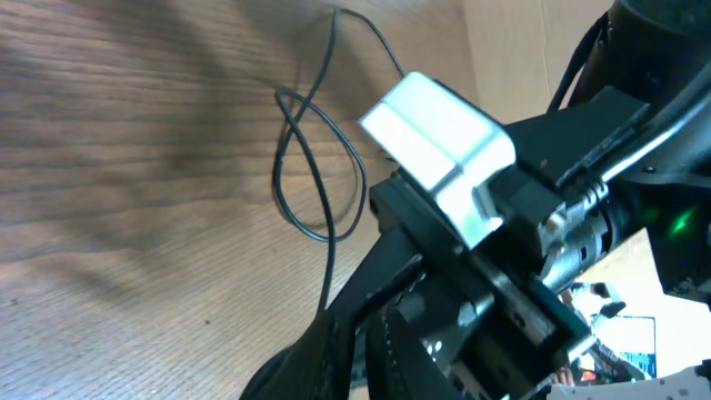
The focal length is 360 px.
Input: Depth check: which is nearer the camera, the surface at <356, 235> or the surface at <363, 59>? Use a full sentence.
Output: Of the surface at <356, 235> and the surface at <363, 59>, the one in front from the camera's view is the surface at <356, 235>.
Input: Which one is more in the foreground, the surface at <129, 139> or the surface at <656, 50>? Use a full sentence.
Output: For the surface at <129, 139> versus the surface at <656, 50>, closer to the camera is the surface at <656, 50>.
Input: What's the z-distance of the surface at <294, 136> from the camera? No need to be exact. Use a full sentence.
Output: From the lens, the surface at <294, 136> is about 313 mm away.
Input: Estimate how far from the lens the surface at <38, 55> is. No need to be exact. Use a full sentence.
Output: The z-distance from the camera to the surface at <38, 55> is 164 mm.
